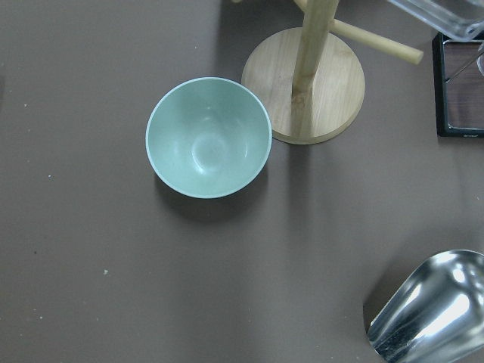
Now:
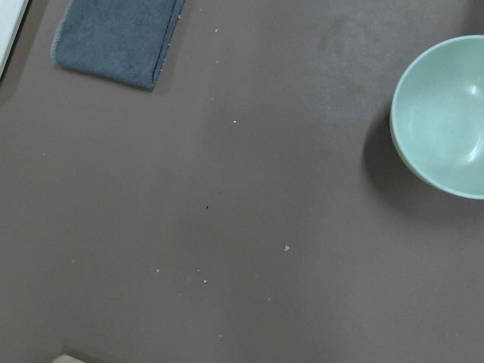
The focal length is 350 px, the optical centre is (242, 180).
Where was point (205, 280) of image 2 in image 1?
[41, 317]
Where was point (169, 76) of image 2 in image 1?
out of view
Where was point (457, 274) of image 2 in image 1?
[241, 261]
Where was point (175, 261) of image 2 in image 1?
[14, 306]
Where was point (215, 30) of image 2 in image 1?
[25, 105]
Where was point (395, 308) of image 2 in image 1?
[199, 300]
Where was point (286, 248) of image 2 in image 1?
[105, 272]
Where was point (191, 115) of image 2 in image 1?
[13, 178]
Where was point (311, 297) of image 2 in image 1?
[131, 308]
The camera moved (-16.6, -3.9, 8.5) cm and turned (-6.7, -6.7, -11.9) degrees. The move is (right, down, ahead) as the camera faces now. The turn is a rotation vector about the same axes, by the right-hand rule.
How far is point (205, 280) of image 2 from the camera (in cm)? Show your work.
In image 1: (41, 317)
Lens distortion: small
With the camera's turn undone = (41, 317) rotated by (6.7, 6.7, 11.9) degrees = (80, 230)
Parallax in x = 80 - 205 = -125 px
Pixels from centre = 80 - 242 = -162 px
Depth = (focal length · move right - pixels from centre · move ahead) / parallax = (350 · (-16.6) - (-162) · 8.5) / (-125) = (-5810 - (-1377)) / (-125) = -4433 / (-125) = 35.5 cm
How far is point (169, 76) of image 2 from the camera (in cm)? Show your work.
In image 1: out of view, so can't triangulate
Depth ≈ 37.5 cm
